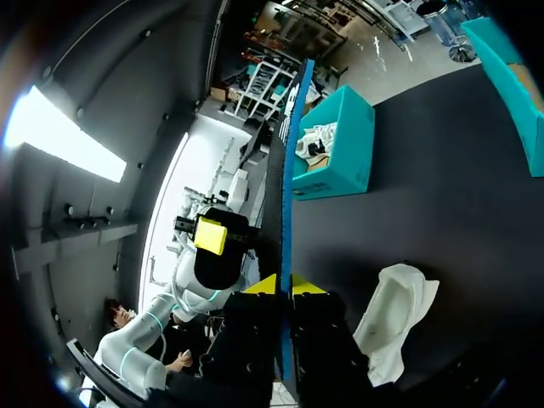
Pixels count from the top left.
Query: What distance separates the point at x=301, y=155 from the camera (meters)?
Result: 0.69m.
Query: Compute the depth of the point at x=252, y=154 in camera coordinates. Answer in meters.
Result: 3.62m.
Query: Are the camera and the point at x=348, y=229 separated by more than 0.7m?
Result: Nope.
Query: What depth does the camera see the point at x=412, y=283 at (meters)?
Result: 0.18m.
Query: What's the length of the vector from the point at x=339, y=64 to the point at x=165, y=231 (meters)?
Result: 5.91m.
